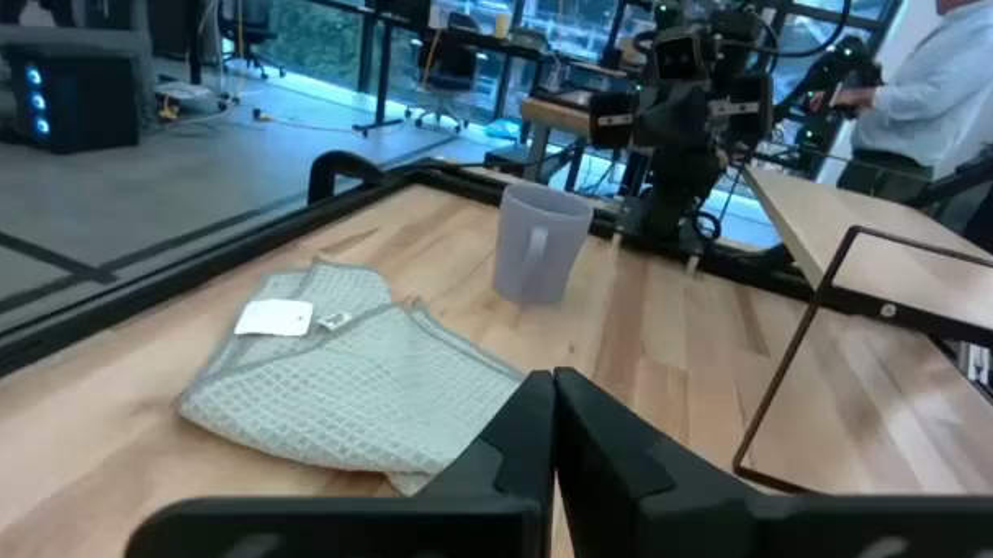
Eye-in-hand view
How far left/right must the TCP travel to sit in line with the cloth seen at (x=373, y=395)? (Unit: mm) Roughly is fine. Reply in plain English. 87 mm left to line up with the cloth seen at (x=373, y=395).
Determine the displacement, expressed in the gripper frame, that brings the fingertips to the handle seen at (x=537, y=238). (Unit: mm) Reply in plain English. In the tool frame, the offset from the fingertips to the handle seen at (x=537, y=238) is 22 mm right, 55 mm down and 373 mm forward.
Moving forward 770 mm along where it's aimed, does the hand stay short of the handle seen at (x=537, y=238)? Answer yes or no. no
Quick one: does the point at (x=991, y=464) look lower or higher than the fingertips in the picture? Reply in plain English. In the picture, the point at (x=991, y=464) appears lower than the fingertips.
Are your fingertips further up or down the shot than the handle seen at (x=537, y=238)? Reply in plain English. The fingertips are further down in the shot.
